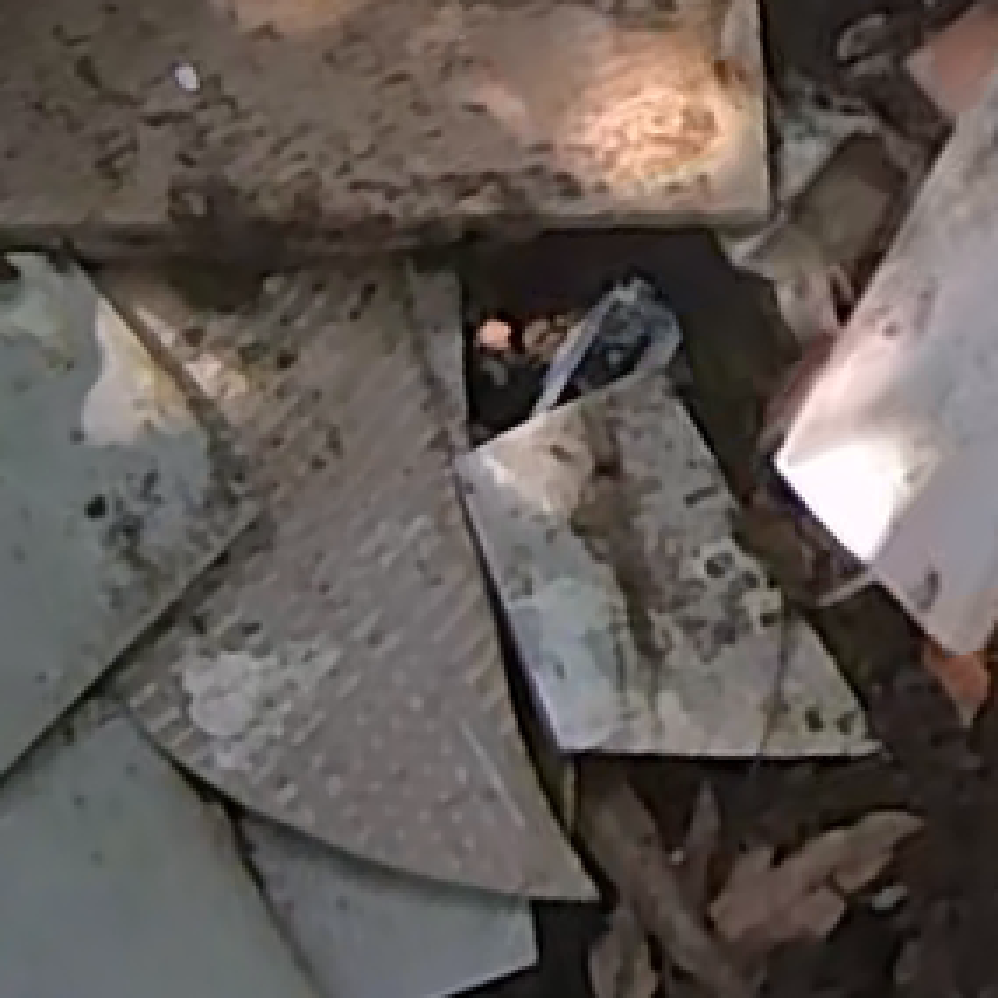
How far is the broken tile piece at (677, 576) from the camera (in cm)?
69.7
